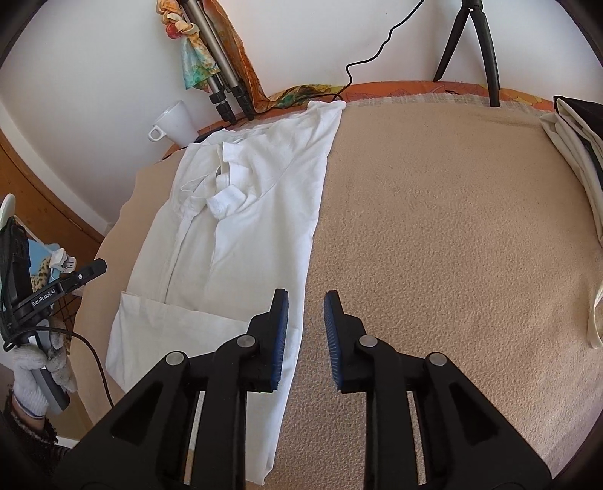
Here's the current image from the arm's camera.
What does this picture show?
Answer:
A two-jawed black gripper is over a tan cloth-covered surface with a partly folded white garment on it, while a gloved hand holds a black device at the left.
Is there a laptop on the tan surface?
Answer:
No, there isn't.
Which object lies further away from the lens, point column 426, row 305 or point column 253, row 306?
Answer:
point column 253, row 306
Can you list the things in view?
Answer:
In view are a white garment, a tan cloth, a white mug, black tripod legs, a black cable, a colorful cloth, a gloved hand holding a black device, some dark and pale fabric at the right, and the black gripper jaws.
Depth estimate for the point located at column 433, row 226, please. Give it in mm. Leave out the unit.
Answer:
154
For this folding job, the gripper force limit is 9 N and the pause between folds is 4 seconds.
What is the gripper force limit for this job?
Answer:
The gripper force limit is 9 N.
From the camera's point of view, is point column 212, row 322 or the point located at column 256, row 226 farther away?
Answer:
point located at column 256, row 226
